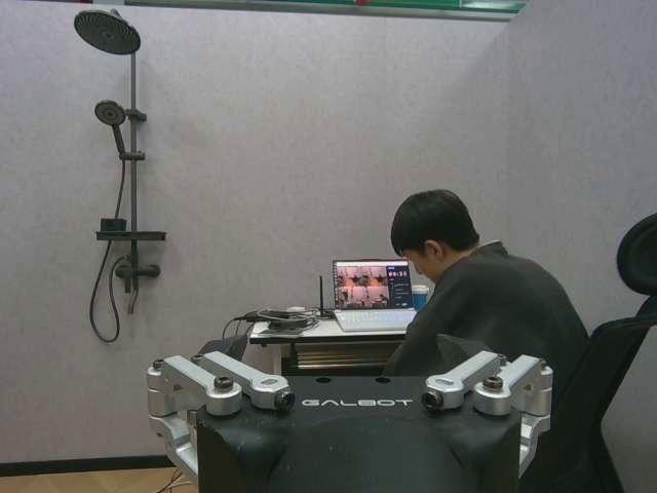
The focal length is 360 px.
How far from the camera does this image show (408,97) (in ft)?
5.533

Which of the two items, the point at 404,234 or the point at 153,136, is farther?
the point at 153,136

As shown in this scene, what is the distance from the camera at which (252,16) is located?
1.580 metres

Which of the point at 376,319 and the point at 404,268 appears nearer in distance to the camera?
the point at 376,319

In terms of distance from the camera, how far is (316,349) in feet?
4.043

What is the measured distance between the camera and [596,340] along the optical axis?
54.0 cm

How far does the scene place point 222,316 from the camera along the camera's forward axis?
5.203 feet

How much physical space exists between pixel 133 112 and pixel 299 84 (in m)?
0.714

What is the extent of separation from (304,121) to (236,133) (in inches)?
12.13

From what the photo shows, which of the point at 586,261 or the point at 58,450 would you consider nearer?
the point at 586,261

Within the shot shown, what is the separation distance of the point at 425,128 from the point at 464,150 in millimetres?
221

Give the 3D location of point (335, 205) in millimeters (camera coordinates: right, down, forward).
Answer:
(37, -116, 1638)

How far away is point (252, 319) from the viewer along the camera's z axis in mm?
1388

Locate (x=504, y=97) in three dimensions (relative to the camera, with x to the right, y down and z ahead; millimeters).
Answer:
(877, -664, 1750)

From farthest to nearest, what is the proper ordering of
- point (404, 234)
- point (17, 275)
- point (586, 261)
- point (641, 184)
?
point (17, 275) → point (586, 261) → point (641, 184) → point (404, 234)

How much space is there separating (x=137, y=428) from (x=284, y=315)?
35.23 inches

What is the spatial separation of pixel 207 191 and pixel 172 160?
20.2 cm

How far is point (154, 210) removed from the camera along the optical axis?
1.555m

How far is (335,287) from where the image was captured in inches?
57.50

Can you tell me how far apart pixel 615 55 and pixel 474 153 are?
0.637 meters

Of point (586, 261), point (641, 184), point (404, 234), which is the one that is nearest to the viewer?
point (404, 234)

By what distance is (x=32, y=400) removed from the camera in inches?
59.22

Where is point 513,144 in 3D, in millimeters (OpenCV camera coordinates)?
(898, -419, 1706)
